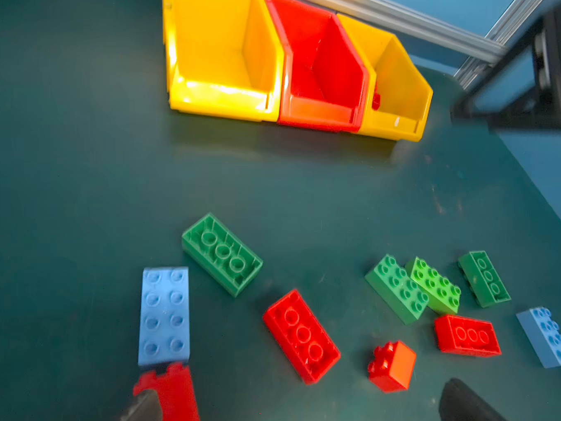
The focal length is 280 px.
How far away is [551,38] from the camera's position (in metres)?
0.173

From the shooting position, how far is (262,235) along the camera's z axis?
28.1 centimetres

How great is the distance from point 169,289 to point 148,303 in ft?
0.056

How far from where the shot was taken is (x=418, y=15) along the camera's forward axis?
1.852ft

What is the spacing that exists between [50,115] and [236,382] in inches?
11.10

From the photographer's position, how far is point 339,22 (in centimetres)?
42.0

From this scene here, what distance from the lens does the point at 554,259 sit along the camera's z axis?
1.443ft

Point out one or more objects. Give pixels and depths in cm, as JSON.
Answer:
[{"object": "red brick", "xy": [175, 394], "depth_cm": 16.3}]

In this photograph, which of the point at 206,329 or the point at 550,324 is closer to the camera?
the point at 206,329

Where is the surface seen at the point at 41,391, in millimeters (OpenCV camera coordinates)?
(-148, 105, 169)

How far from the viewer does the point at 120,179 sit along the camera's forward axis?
0.865 feet

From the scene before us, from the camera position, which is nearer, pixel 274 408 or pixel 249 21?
pixel 274 408

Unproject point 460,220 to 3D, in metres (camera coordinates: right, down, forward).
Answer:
(0.274, 0.016, 0.404)

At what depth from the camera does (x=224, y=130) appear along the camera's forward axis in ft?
1.115

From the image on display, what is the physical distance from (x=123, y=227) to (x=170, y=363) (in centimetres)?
11.5

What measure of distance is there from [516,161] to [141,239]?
0.733 m

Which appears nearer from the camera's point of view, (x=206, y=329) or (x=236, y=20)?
(x=206, y=329)

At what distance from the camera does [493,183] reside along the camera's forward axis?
0.499m
